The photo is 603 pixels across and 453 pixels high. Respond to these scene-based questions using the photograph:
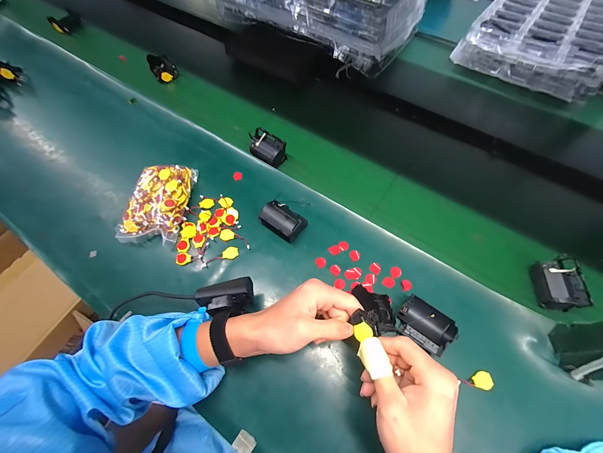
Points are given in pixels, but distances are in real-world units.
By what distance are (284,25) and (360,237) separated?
0.59 m

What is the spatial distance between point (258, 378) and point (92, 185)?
469mm

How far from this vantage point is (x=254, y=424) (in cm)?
32.0

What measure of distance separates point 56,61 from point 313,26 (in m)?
0.61

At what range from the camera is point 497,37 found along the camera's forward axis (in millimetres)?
593

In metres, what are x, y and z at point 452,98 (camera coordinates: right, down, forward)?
(0.404, -0.342, 0.699)

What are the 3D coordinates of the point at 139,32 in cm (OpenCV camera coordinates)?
(-59.3, -70.9, 95.3)

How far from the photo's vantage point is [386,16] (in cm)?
53.4

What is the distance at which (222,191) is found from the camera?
470 millimetres

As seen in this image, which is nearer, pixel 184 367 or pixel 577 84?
pixel 184 367

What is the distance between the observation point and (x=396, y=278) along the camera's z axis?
0.40 metres

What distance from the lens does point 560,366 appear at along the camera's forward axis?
34.1 centimetres

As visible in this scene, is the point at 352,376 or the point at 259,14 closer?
the point at 352,376

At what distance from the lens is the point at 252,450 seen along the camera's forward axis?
0.31m

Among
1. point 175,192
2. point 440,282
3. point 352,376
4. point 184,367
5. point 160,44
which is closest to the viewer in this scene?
point 184,367

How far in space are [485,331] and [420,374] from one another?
0.19 meters

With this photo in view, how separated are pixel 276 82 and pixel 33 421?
26.56 inches

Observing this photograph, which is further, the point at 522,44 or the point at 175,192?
the point at 522,44

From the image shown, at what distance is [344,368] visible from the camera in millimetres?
343

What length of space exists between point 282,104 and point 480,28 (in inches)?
19.36

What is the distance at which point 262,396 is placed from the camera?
335mm

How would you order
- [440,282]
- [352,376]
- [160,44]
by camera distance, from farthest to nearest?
[160,44] → [440,282] → [352,376]

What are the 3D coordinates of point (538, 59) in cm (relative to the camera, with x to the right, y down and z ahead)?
(52.5, -37.0, 57.6)
